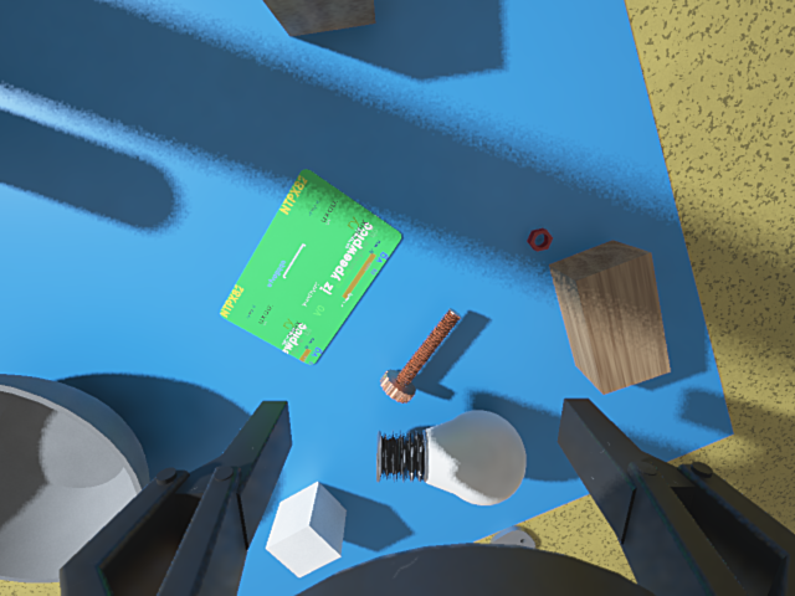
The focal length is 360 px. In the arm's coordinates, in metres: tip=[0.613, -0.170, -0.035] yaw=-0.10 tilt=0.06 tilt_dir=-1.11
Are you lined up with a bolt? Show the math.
Bolt: at (401, 380)
Where the gripper would land: (416, 357)
Gap right in the picture ≈ -0.008 m
Gap up in the picture ≈ -0.012 m
Picture right, in the arm's axes = (cos(yaw), sin(yaw)) = (cos(-0.10), sin(-0.10)) = (0.995, -0.100)
Picture up, in the arm's axes = (-sin(yaw), cos(yaw)) = (0.100, 0.995)
Move = gap right × picture right + gap up × picture up = -0.008 × (0.995, -0.100) + (-0.012) × (0.100, 0.995) = (-0.009, -0.011) m
New position = tip + move = (0.613, -0.170) + (-0.009, -0.011) = (0.604, -0.181) m
Length of the move = √((-0.009)² + (-0.011)²) = 0.014 m
Lined up (within 0.02 m)? 0.014 < 0.02, so yes
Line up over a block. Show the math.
Block: at (613, 314)
Where the gripper would land: (416, 357)
Gap right in the picture ≈ 0.086 m
Gap up in the picture ≈ 0.030 m
Picture right, in the arm's axes = (cos(yaw), sin(yaw)) = (cos(-0.10), sin(-0.10)) = (0.995, -0.100)
Picture up, in the arm's axes = (-sin(yaw), cos(yaw)) = (0.100, 0.995)
Move = gap right × picture right + gap up × picture up = 0.086 × (0.995, -0.100) + 0.030 × (0.100, 0.995) = (0.089, 0.021) m
New position = tip + move = (0.613, -0.170) + (0.089, 0.021) = (0.702, -0.149) m
Length of the move = √(0.089² + 0.021²) = 0.091 m
Lined up before the move (within 0.02 m)? 0.091 ≥ 0.02, so no
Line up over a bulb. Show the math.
Bulb: at (458, 457)
Where the gripper would land: (416, 357)
Gap right in the picture ≈ 0.019 m
Gap up in the picture ≈ -0.040 m
Picture right, in the arm's axes = (cos(yaw), sin(yaw)) = (cos(-0.10), sin(-0.10)) = (0.995, -0.100)
Picture up, in the arm's axes = (-sin(yaw), cos(yaw)) = (0.100, 0.995)
Move = gap right × picture right + gap up × picture up = 0.019 × (0.995, -0.100) + (-0.040) × (0.100, 0.995) = (0.015, -0.042) m
New position = tip + move = (0.613, -0.170) + (0.015, -0.042) = (0.628, -0.212) m
Length of the move = √(0.015² + (-0.042)²) = 0.045 m
Lined up before the move (within 0.02 m)? 0.045 ≥ 0.02, so no
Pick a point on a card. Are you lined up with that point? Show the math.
Card: at (309, 268)
Where the gripper would land: (416, 357)
Gap right in the picture ≈ -0.052 m
Gap up in the picture ≈ 0.044 m
Picture right, in the arm's axes = (cos(yaw), sin(yaw)) = (cos(-0.10), sin(-0.10)) = (0.995, -0.100)
Picture up, in the arm's axes = (-sin(yaw), cos(yaw)) = (0.100, 0.995)
Move = gap right × picture right + gap up × picture up = -0.052 × (0.995, -0.100) + 0.044 × (0.100, 0.995) = (-0.047, 0.049) m
New position = tip + move = (0.613, -0.170) + (-0.047, 0.049) = (0.566, -0.121) m
Length of the move = √((-0.047)² + 0.049²) = 0.068 m
Lined up (within 0.02 m)? 0.068 ≥ 0.02, so no
